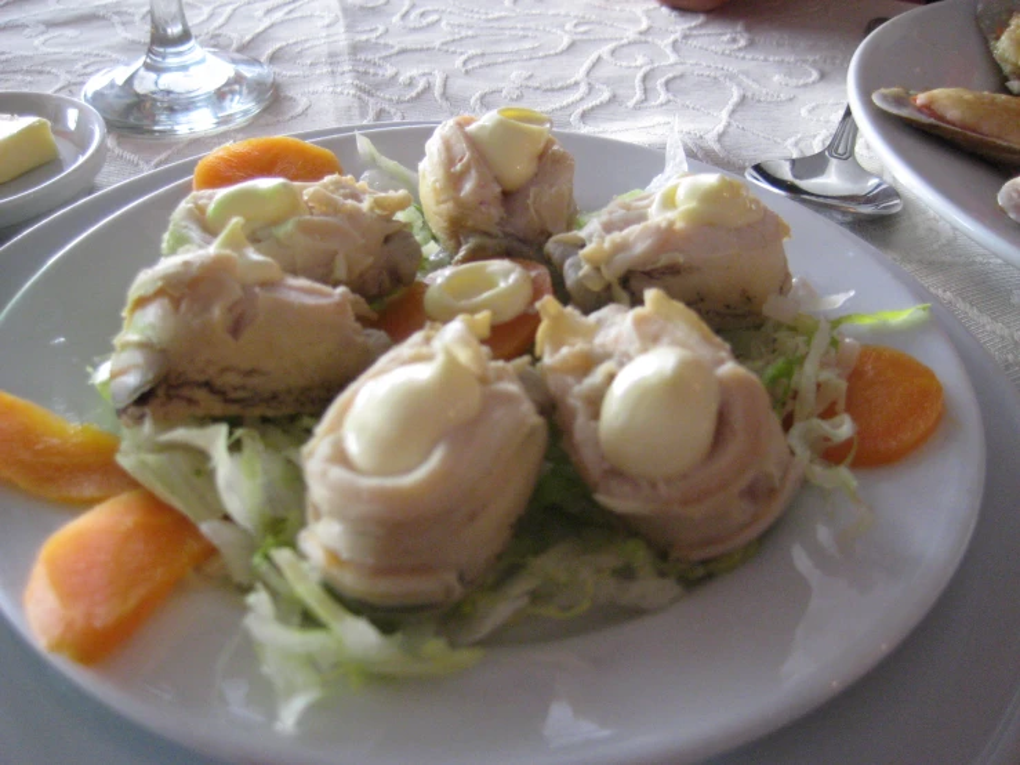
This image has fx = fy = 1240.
Q: So how far away from us is the metal spoon at pixel (x=831, y=176) in this picture? Tell me briefly.
A: Roughly 466 mm from the viewpoint.
Q: Which is closer to where the photo was taken from, the wine glass base at pixel (x=181, y=94) or the spot at (x=279, y=325)? Tell me briefly.
A: Going with the spot at (x=279, y=325).
Q: How far into the scene is the orange carrot slice at pixel (x=109, y=573), counting from the camera? Tell me briefly.
A: Close to 260 mm.
